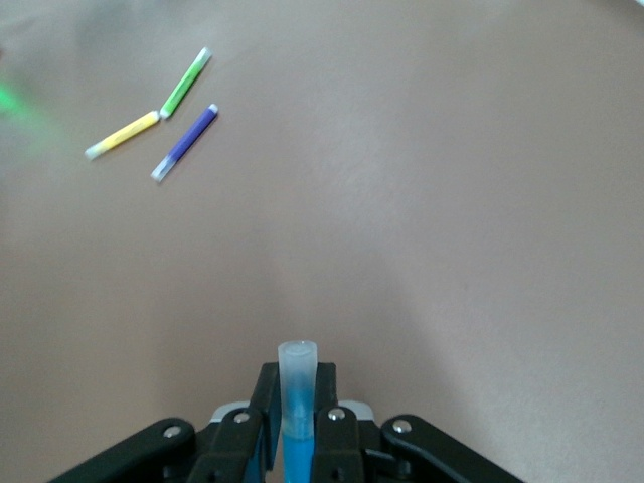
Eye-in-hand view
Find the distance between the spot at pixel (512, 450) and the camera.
29.4 cm
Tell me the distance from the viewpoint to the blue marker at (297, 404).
15.4 cm
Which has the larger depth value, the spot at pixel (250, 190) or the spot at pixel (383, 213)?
the spot at pixel (250, 190)
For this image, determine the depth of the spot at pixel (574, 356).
30.5 cm
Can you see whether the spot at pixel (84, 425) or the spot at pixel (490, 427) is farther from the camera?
the spot at pixel (84, 425)
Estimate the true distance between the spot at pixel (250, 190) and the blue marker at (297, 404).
36.1 cm
